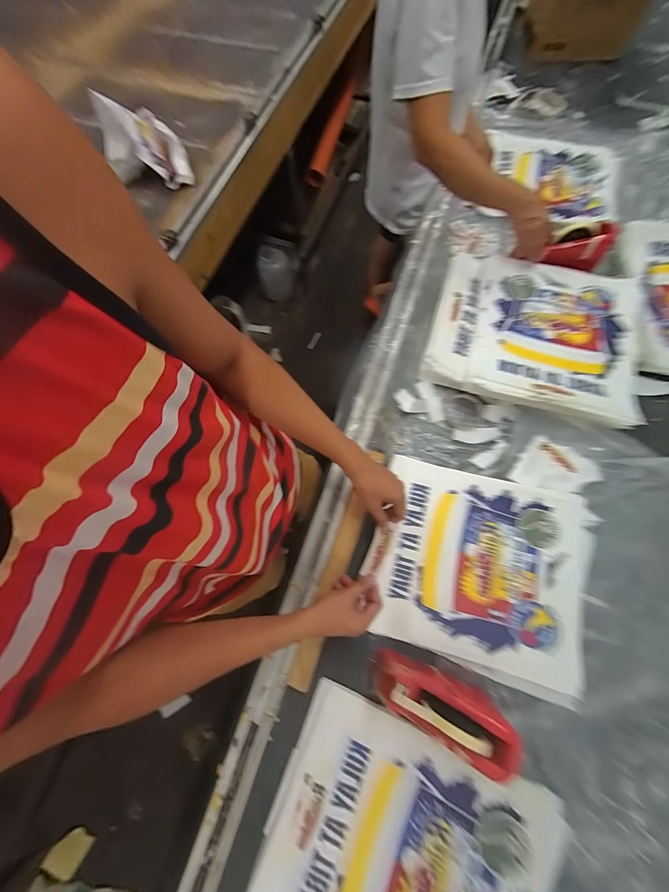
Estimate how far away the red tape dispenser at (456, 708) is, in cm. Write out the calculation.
Edges: (375, 660), (522, 759)
Physical size ≈ 27.1 cm
Apparent size = √((522 - 375)² + (759 - 660)²) = 177 px
Focal length ≈ 310 px
Distance = focal length × physical size / apparent size = 310 × 27.1 / 177 = 47.5 cm
